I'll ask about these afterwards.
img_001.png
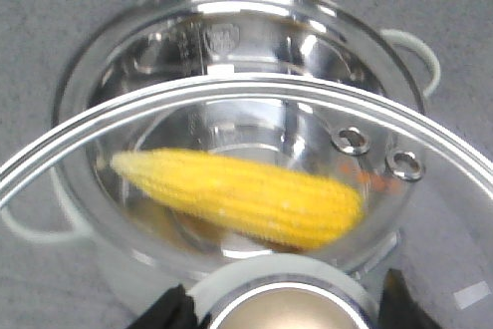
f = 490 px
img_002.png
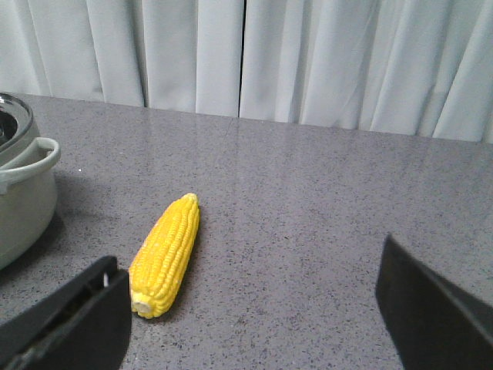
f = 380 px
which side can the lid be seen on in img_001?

right

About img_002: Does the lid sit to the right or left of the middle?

left

